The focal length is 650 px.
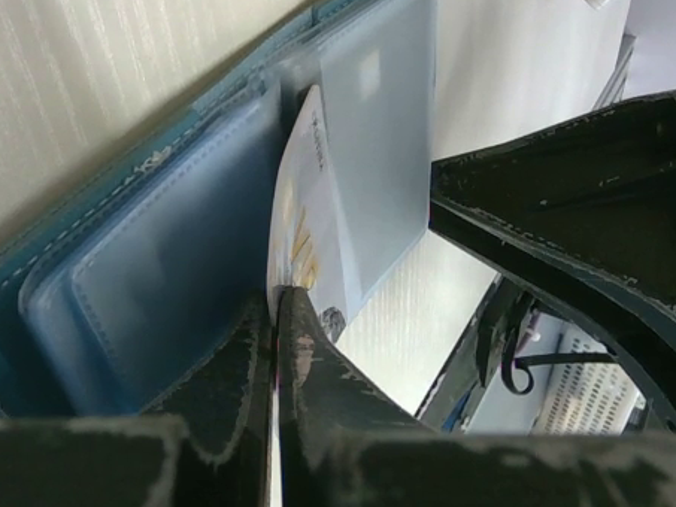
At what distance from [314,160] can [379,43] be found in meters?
0.034

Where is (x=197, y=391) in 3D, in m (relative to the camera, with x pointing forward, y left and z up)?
(0.085, 0.019, -0.018)

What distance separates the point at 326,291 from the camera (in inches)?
6.82

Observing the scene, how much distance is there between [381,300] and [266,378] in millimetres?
156

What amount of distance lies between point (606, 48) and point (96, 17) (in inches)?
20.01

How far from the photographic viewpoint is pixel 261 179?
130 mm

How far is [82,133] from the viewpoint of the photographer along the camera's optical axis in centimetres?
9.8

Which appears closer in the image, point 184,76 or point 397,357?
point 184,76

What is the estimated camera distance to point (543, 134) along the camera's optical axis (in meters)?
0.209

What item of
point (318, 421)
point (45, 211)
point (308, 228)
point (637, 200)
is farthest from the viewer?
point (637, 200)

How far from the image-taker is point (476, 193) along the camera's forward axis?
0.212 metres

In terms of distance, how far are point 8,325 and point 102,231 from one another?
1.9cm

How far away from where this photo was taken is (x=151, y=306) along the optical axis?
0.111 meters

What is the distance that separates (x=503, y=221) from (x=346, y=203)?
64 millimetres

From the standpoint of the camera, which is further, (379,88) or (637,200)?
(637,200)

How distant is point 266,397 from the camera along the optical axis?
0.288ft

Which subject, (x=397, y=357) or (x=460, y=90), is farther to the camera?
(x=397, y=357)

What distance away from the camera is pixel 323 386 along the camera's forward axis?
0.285 feet

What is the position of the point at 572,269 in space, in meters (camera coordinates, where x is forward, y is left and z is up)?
(0.199, -0.069, -0.004)

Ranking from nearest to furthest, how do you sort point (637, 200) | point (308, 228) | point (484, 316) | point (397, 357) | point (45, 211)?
point (45, 211), point (308, 228), point (637, 200), point (397, 357), point (484, 316)

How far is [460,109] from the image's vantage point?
256mm

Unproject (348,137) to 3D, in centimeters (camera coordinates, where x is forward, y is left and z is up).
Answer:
(15.6, -0.2, 2.8)
